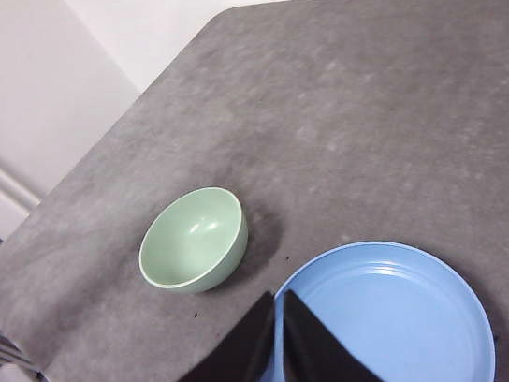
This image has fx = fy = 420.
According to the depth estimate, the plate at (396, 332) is 370 mm from the camera.
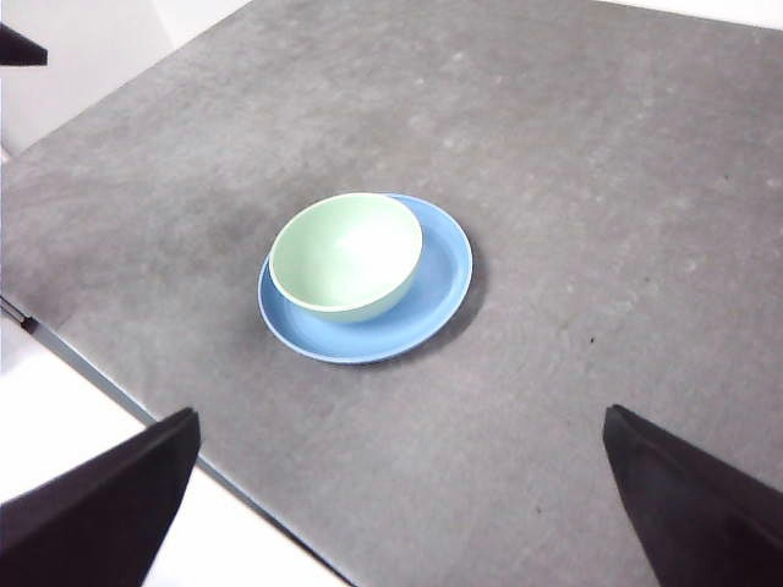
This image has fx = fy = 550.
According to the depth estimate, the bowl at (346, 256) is 537 mm from the camera.
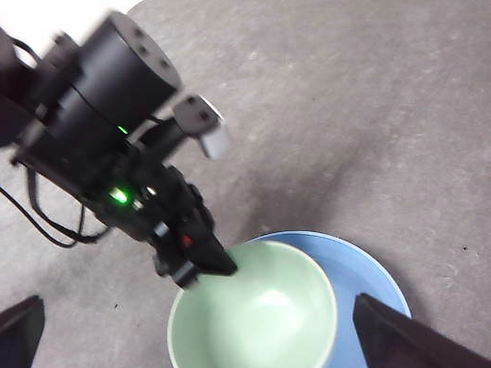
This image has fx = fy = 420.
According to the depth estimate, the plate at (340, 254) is 378 mm from the camera.
